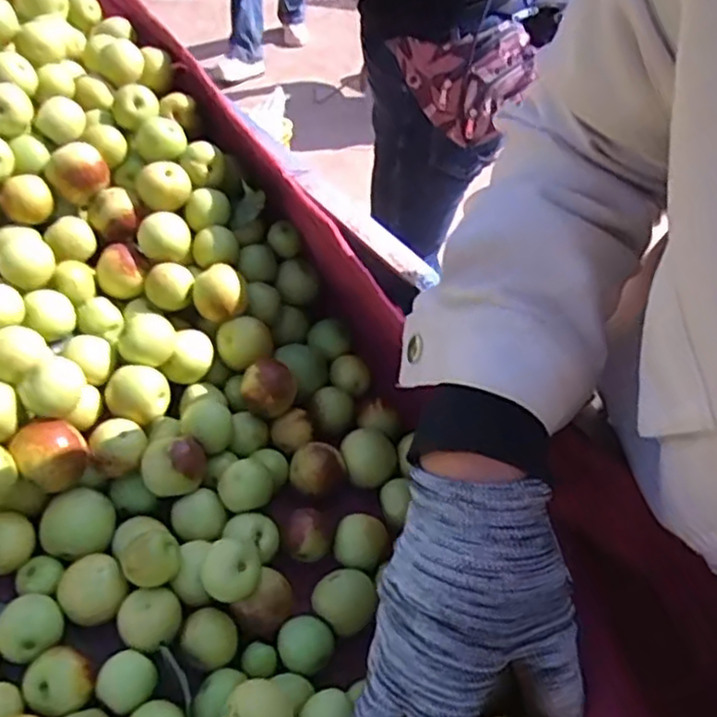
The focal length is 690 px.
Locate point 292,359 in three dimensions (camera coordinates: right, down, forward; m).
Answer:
(-0.045, 0.001, 0.480)

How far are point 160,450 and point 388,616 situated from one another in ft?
0.573

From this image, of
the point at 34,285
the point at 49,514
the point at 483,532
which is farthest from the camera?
the point at 34,285

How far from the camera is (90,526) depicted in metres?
0.388

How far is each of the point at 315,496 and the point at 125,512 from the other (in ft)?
0.369

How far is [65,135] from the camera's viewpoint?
18.27 inches

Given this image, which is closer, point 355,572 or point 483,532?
point 483,532

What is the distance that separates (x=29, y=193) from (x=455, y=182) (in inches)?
30.18

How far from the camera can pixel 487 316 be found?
0.310m

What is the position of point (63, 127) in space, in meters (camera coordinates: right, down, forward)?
(-0.198, -0.155, 0.462)

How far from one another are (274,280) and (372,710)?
1.000 ft

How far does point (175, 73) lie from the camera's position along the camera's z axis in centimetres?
52.7

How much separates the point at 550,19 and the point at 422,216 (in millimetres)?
334

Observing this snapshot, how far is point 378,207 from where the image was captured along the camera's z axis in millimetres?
1200

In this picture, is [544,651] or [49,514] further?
[49,514]

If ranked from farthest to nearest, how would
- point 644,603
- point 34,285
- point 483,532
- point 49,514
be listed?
point 34,285, point 49,514, point 644,603, point 483,532

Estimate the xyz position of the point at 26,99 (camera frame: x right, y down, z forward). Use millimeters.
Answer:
(-223, -174, 462)

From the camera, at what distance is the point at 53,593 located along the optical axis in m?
0.374

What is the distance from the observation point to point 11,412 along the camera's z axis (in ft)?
1.243

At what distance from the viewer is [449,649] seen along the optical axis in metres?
0.268

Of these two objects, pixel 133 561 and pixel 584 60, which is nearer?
pixel 584 60

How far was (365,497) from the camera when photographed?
0.438 metres

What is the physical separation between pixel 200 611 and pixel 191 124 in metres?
0.350
